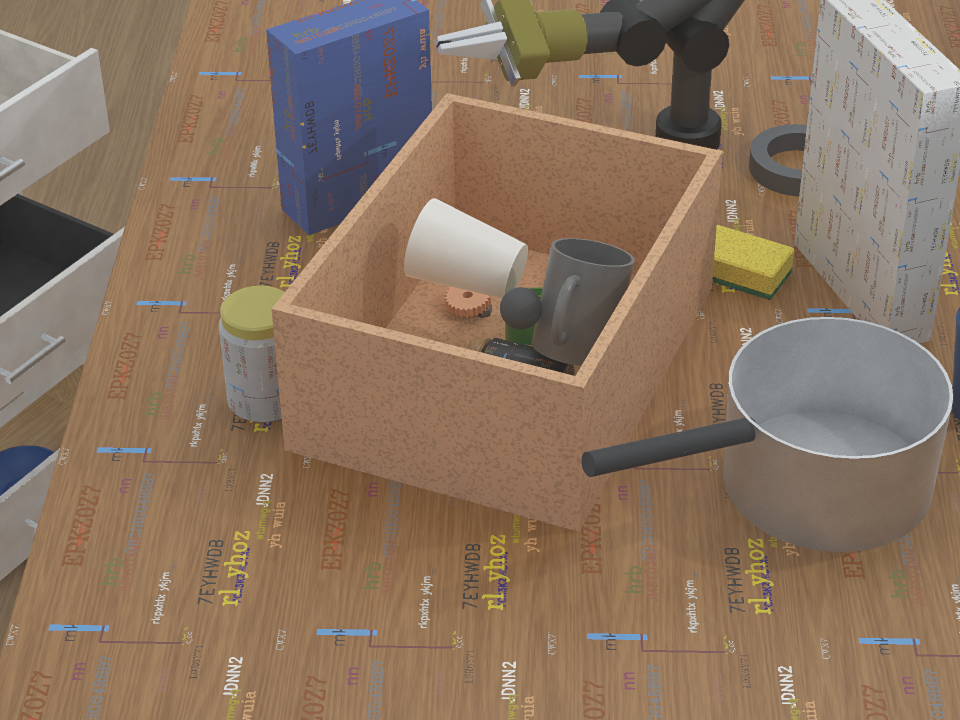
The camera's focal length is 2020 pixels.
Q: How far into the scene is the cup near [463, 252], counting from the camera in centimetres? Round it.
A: 194 centimeters
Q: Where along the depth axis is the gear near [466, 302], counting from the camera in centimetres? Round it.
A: 207 centimeters
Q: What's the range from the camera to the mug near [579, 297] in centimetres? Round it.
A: 187 centimeters
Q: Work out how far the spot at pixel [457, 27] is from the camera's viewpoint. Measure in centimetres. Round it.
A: 256 centimeters
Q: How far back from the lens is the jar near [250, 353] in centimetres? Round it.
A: 190 centimeters
